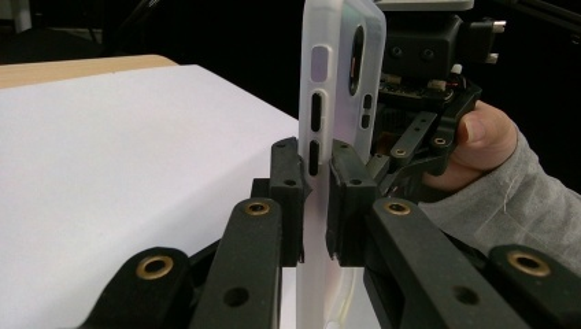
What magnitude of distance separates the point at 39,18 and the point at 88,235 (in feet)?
7.185

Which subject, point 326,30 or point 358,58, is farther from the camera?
point 358,58

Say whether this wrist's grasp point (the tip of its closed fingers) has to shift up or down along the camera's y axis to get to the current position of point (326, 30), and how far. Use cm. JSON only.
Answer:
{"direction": "up", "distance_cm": 4.0}

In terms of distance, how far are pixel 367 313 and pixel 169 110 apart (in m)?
0.368

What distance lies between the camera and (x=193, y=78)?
0.553 meters

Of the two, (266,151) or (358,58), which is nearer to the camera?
(358,58)

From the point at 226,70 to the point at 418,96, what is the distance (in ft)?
3.940

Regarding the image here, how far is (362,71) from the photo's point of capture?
0.141m

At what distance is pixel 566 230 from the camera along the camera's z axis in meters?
0.234

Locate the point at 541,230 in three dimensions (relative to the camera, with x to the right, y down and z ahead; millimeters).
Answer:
(201, 53, 235)

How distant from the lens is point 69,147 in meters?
0.306

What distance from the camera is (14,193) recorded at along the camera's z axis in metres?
0.244

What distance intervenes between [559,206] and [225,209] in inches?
11.61

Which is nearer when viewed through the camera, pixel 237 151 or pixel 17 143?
pixel 17 143

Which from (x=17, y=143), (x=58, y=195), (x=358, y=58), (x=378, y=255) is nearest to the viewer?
(x=378, y=255)

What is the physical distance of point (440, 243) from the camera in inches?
2.45

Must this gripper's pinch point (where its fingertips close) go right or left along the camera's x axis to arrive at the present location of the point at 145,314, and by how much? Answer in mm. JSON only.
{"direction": "left", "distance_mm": 33}

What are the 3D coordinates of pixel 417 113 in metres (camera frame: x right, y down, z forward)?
(0.081, -0.033, 0.188)

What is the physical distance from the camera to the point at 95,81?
1.385ft

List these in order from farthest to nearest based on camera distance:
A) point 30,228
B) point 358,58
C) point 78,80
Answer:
point 78,80
point 30,228
point 358,58

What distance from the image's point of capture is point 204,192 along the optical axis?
0.326 metres

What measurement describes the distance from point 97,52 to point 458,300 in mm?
1154

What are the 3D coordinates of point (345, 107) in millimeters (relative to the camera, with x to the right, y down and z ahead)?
(26, -26, 138)

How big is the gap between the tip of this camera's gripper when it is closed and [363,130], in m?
0.059

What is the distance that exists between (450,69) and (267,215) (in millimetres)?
161

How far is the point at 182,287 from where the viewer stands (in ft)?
0.182

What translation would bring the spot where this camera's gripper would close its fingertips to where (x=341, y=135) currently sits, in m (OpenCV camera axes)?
(0.015, -0.016, 0.032)
